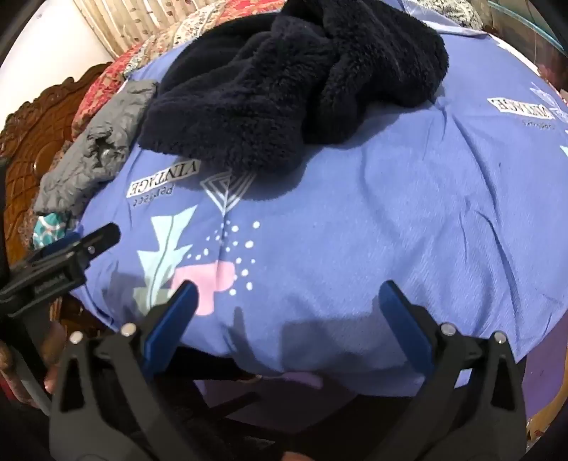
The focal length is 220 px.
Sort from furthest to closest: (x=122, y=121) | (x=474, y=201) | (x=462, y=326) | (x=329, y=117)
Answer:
(x=122, y=121), (x=329, y=117), (x=474, y=201), (x=462, y=326)

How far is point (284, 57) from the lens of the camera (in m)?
0.137

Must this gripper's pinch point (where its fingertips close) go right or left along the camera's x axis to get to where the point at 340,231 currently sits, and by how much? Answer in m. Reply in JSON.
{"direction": "right", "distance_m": 0.035}

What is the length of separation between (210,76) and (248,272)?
196 mm

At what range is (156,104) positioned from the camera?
180mm

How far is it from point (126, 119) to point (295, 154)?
23.25 inches

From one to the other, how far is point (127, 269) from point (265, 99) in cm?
24.6

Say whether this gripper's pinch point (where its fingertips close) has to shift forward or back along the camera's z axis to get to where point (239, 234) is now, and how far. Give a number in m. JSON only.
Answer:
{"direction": "forward", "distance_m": 0.047}

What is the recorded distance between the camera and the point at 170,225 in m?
0.220

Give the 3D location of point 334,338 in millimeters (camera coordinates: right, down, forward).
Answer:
(28, 68, 118)

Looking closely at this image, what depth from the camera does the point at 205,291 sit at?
164mm

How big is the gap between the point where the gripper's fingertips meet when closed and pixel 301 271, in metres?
0.018

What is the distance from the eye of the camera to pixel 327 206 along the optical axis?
0.161 meters

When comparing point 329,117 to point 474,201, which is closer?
point 474,201

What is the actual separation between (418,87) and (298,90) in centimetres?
12.8

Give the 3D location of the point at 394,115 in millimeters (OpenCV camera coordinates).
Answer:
(108, -112, 181)

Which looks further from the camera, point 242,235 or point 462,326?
point 242,235

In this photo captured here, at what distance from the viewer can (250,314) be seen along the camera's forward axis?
0.143m

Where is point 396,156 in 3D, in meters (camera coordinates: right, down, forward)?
(0.088, -0.057, 0.156)

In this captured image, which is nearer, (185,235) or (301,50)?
(301,50)

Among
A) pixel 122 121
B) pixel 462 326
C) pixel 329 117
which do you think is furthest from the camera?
pixel 122 121

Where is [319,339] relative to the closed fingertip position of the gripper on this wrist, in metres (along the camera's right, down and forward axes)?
(0.019, 0.034, -0.007)

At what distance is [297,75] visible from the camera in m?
0.145

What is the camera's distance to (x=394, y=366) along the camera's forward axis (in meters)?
0.102

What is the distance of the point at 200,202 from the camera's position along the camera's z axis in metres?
0.217

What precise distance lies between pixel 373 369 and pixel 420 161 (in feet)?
0.506

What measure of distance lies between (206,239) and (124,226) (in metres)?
0.184
